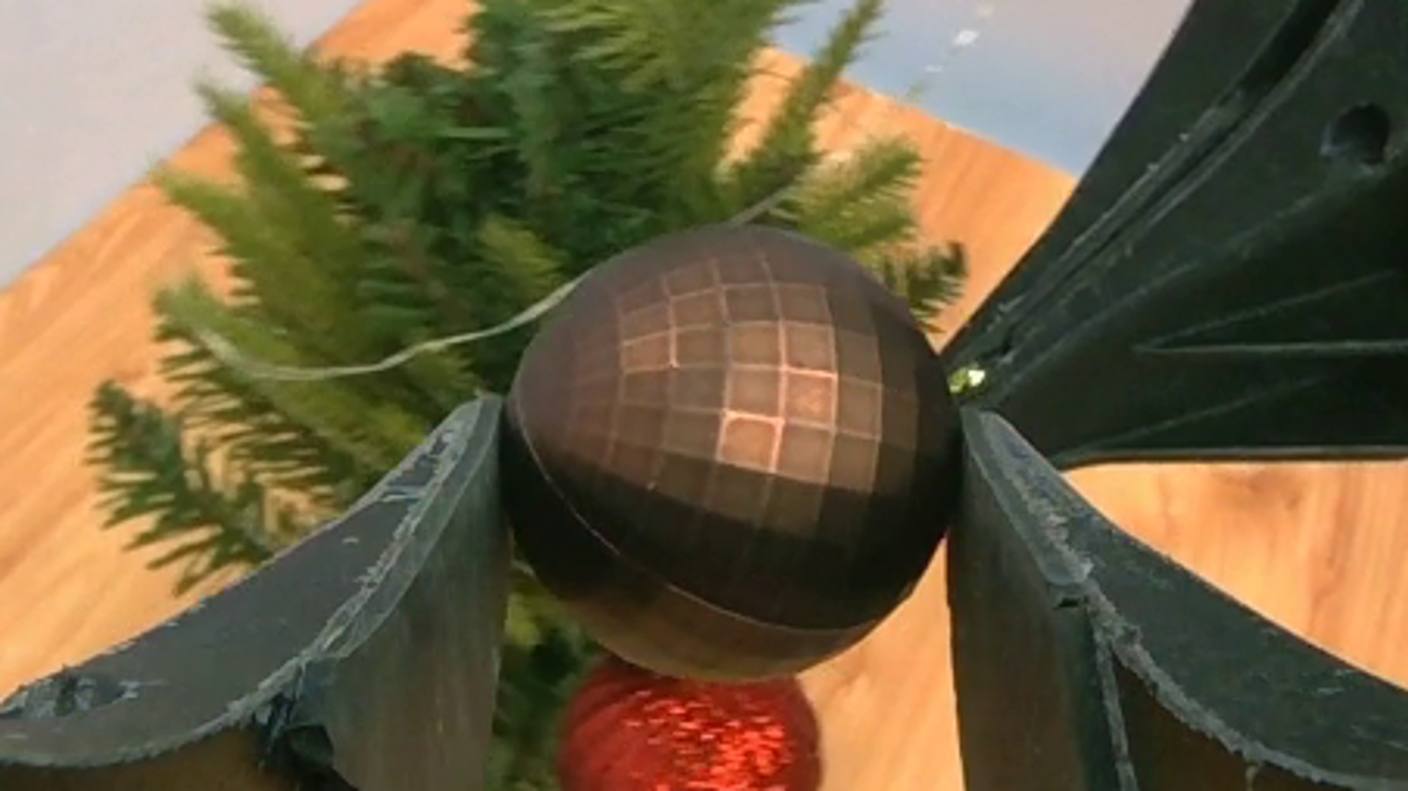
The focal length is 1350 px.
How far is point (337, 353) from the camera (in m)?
0.257
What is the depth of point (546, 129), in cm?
24.1
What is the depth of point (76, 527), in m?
0.587
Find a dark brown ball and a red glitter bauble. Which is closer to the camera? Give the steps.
Dark brown ball: at (736, 425), depth: about 12.3 cm
Red glitter bauble: at (689, 755), depth: about 26.9 cm
Comparison: 12.3 < 26.9
Closer to the camera: dark brown ball
